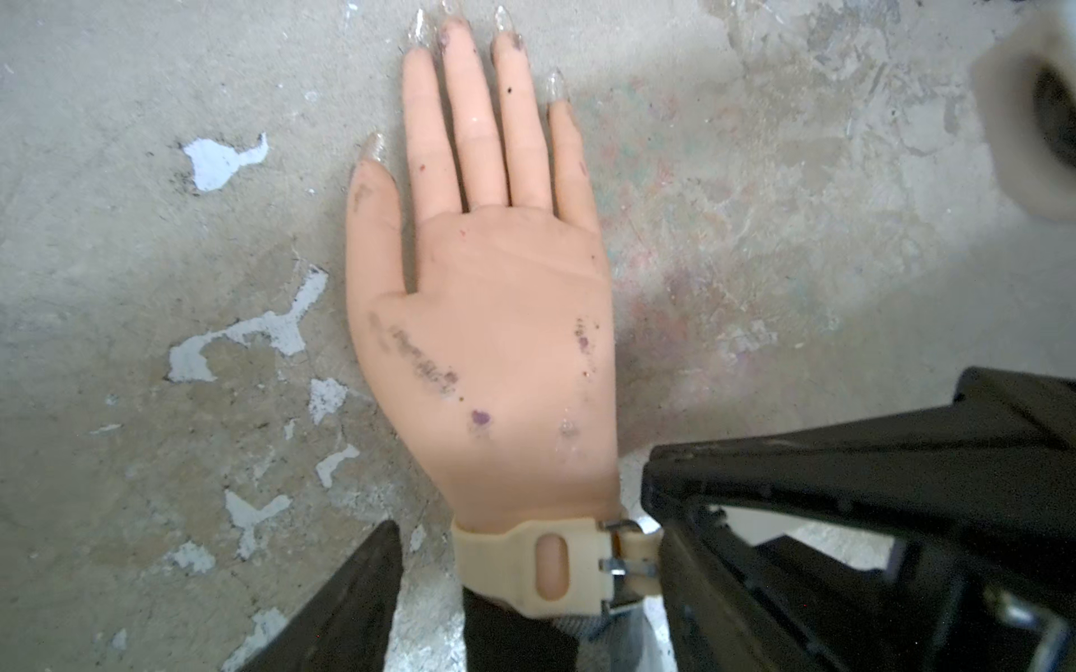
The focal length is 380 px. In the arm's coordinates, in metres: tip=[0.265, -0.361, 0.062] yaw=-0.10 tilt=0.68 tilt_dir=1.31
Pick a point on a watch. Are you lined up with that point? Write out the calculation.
Watch: pixel (524, 559)
Going straight down, the gripper lands at: (533, 541)
Gap right in the image ≈ -0.003 m
Gap up in the image ≈ -0.004 m
Image right, in the arm's axes = (cos(yaw), sin(yaw)) = (cos(-0.10), sin(-0.10)) = (0.995, -0.100)
Image up, in the arm's axes = (-sin(yaw), cos(yaw)) = (0.100, 0.995)
Move = gap right * image right + gap up * image up = -0.003 * (0.995, -0.100) + (-0.004) * (0.100, 0.995) = (-0.003, -0.004) m
Target = tip + move = (0.265, -0.361) + (-0.003, -0.004) = (0.262, -0.365) m
Distance to move = sqrt((-0.003)^2 + (-0.004)^2) = 0.005 m
Lined up (within 0.02 m)? 0.005 < 0.02, so yes
